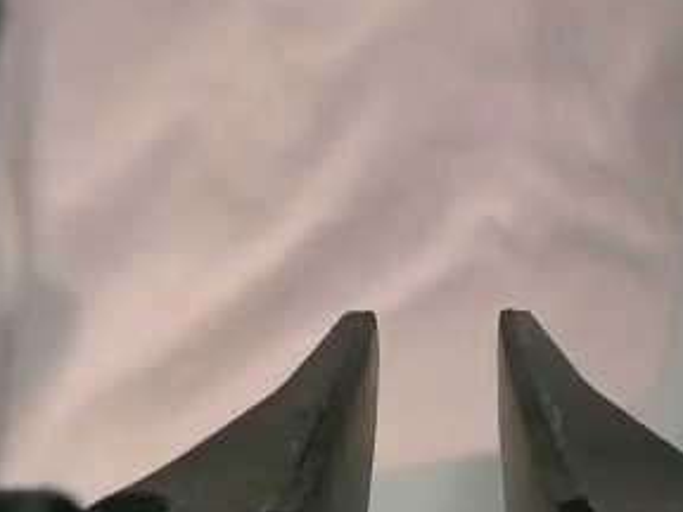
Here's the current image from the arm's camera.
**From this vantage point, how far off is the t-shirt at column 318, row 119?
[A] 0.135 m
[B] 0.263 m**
[B]

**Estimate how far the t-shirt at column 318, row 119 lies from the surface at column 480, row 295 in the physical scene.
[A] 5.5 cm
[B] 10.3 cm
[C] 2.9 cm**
[B]

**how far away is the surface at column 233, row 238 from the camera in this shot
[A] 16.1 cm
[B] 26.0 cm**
[B]

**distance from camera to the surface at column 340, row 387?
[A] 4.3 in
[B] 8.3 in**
[A]

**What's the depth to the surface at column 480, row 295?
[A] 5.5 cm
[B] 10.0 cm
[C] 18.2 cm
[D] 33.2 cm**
[D]

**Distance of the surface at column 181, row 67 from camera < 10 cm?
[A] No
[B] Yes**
[A]

